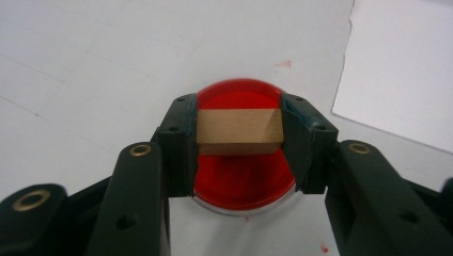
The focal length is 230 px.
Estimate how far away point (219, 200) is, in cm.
11.7
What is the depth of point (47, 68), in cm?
18.2
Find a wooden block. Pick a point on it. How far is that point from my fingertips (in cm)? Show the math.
Where the fingertips would meet: pixel (236, 118), depth ≈ 10.8 cm
Wooden block: pixel (236, 131), depth ≈ 9.5 cm
Forward = object depth - fingertip depth = 9.5 - 10.8 = -1.3 cm
Right of the fingertips ≈ -0.1 cm
Down from the fingertips ≈ 0.6 cm
Distance = √(forward² + right² + down²) = √((-1.3)² + (-0.1)² + 0.6²) = 1.4 cm
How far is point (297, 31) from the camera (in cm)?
16.7
